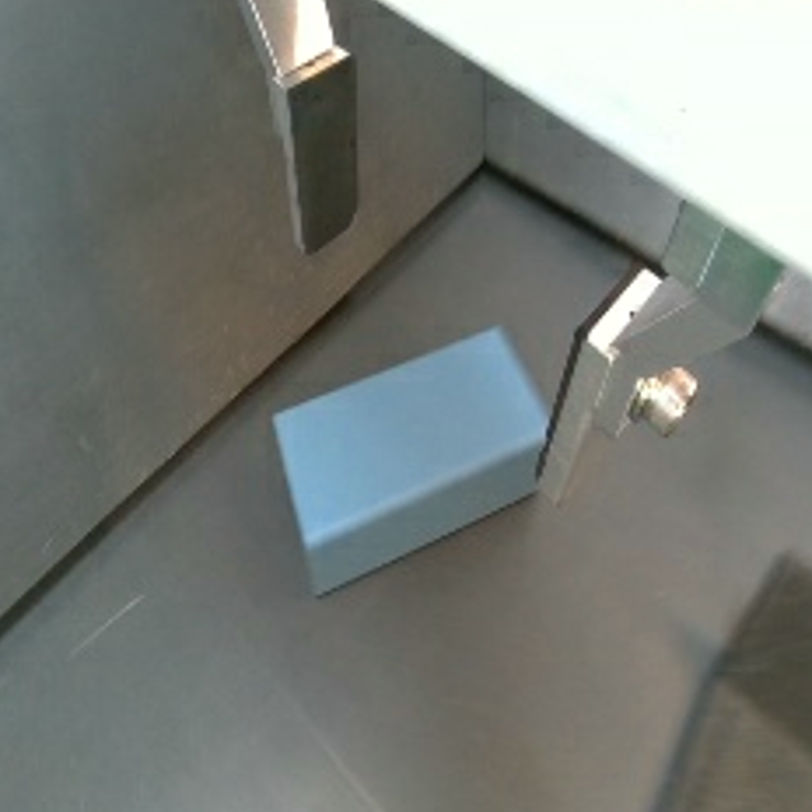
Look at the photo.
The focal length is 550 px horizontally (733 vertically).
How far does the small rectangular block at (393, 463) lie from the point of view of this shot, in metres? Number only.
0.205
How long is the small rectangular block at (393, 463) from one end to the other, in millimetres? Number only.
100
